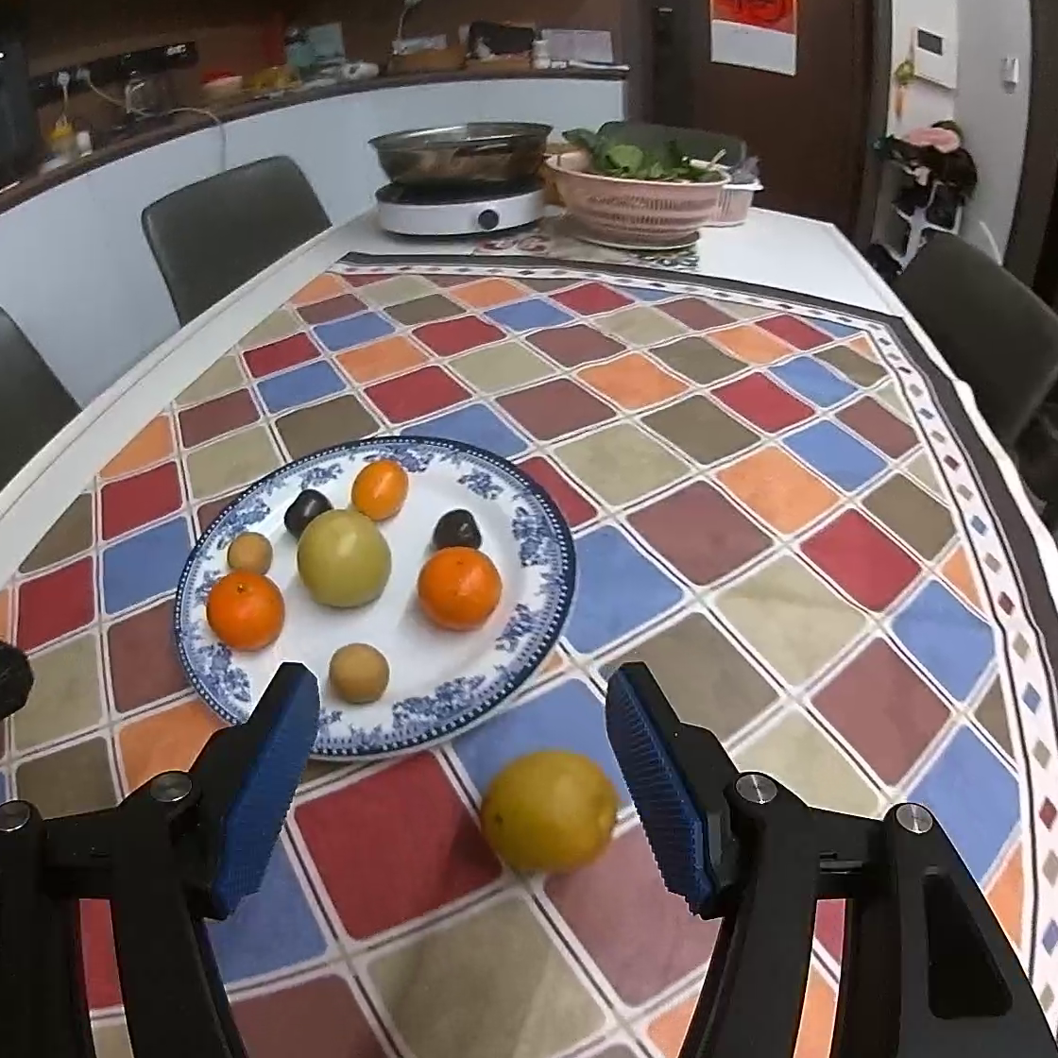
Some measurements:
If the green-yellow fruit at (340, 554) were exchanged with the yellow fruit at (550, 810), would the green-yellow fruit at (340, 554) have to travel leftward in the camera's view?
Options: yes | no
no

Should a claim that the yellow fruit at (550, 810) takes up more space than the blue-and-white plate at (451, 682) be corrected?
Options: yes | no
yes

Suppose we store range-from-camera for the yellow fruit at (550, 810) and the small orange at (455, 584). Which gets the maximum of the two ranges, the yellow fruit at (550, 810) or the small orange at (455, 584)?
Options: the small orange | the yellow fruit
the small orange

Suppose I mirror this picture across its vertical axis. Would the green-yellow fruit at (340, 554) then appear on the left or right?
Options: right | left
right

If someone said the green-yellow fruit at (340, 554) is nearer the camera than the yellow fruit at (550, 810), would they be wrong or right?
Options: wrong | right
wrong

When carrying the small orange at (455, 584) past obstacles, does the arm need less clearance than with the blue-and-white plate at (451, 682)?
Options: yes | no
yes

